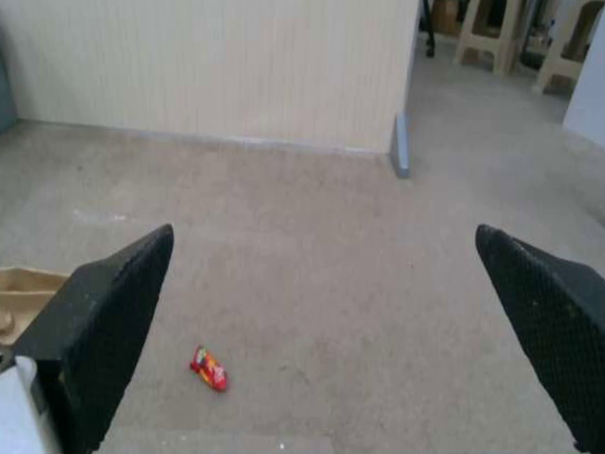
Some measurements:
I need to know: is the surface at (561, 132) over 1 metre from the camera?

Yep

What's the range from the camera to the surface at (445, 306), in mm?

648 millimetres

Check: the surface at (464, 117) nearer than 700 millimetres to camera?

Nope

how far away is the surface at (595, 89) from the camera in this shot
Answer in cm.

149.8 centimetres

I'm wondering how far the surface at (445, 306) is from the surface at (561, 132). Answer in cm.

131.5 centimetres

